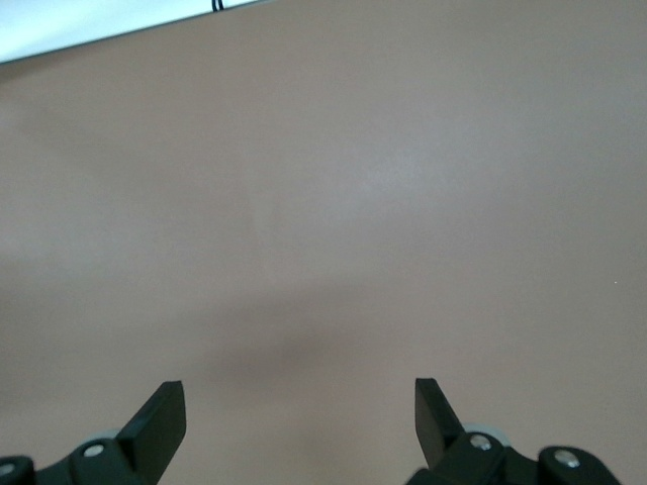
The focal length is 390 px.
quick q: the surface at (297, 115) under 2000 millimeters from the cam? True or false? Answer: True.
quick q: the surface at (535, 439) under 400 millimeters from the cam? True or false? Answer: False.
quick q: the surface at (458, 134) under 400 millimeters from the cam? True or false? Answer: False.
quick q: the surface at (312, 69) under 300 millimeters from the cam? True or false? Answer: False.
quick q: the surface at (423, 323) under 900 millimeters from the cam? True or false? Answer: True.
